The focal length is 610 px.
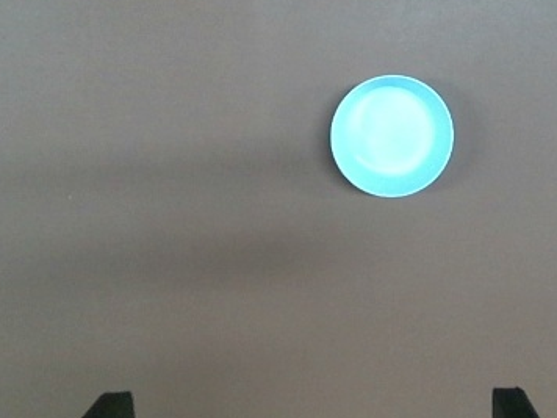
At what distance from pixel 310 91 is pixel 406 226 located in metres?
0.174

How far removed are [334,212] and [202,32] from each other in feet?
0.745

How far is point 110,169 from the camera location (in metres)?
0.658

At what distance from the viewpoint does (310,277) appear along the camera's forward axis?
66.3cm

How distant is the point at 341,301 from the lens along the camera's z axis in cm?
66.6

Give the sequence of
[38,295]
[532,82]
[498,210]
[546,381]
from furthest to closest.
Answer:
1. [38,295]
2. [546,381]
3. [498,210]
4. [532,82]

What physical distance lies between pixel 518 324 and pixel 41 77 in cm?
56.9

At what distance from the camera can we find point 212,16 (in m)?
0.607

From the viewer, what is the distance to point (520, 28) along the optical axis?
570mm

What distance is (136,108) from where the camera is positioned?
63.9 cm

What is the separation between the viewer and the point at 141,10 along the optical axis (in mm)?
614

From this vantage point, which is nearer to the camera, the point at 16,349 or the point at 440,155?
the point at 440,155

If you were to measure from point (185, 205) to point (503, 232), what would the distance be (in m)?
0.339

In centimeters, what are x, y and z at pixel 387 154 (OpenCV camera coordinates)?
(11.2, -5.6, 61.4)

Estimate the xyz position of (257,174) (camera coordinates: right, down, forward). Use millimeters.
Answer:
(-21, -37, 641)

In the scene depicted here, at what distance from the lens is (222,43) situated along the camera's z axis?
61.2 centimetres

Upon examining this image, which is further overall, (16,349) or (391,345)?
(16,349)

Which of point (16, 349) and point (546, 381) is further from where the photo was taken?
point (16, 349)

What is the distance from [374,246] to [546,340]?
0.221 m

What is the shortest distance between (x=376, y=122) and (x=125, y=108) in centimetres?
25.7

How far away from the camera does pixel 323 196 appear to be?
2.097 ft

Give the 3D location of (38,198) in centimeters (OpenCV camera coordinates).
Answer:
(-25.2, -1.3, 67.6)

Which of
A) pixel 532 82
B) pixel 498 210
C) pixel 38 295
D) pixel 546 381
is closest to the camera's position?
pixel 532 82
